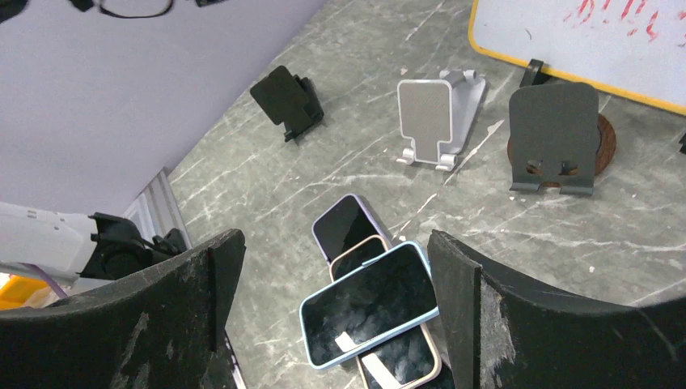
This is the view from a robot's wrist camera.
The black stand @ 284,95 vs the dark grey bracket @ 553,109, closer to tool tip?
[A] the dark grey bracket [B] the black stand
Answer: A
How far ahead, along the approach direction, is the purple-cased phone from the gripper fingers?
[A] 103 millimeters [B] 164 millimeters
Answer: B
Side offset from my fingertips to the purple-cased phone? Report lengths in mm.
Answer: right 2 millimeters
